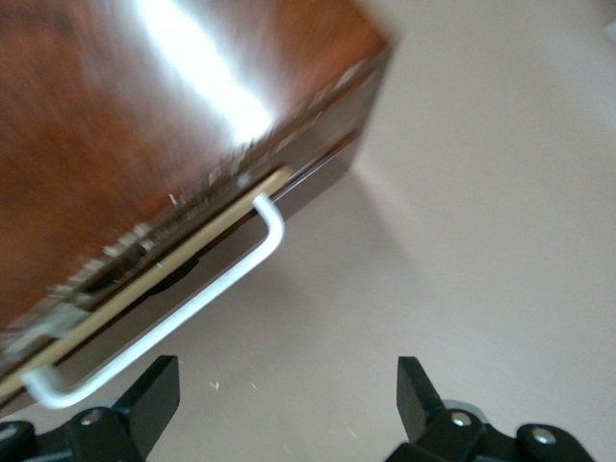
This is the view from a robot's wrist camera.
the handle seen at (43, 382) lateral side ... left
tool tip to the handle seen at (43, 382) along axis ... 2.8 centimeters
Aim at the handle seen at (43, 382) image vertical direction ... down
